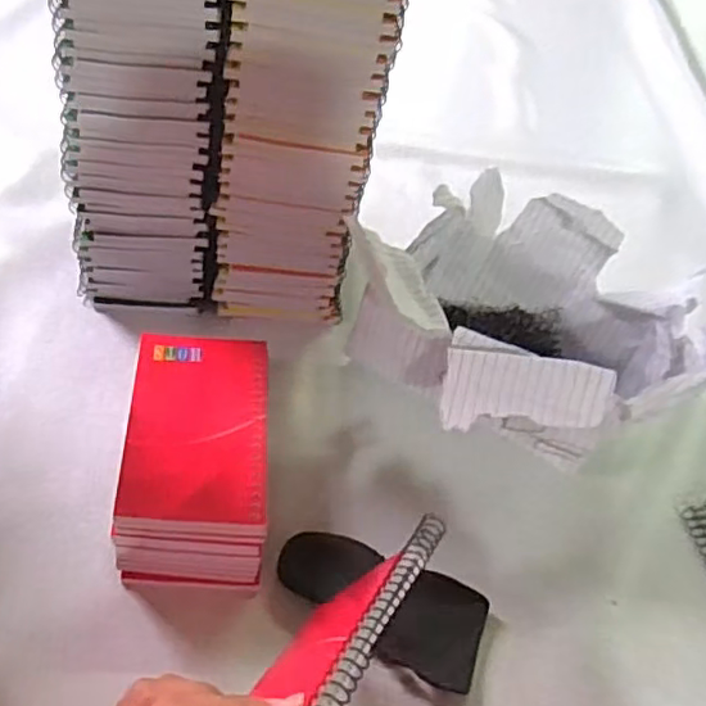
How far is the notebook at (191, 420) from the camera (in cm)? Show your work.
Edges: (188, 337), (188, 524)
True span ≈ 11.0 cm
Span in the image = 524 - 337 = 187 px
Focal length ≈ 720 px
Distance from the camera = focal length × true span / span in the image = 720 × 11.0 / 187 = 42.4 cm
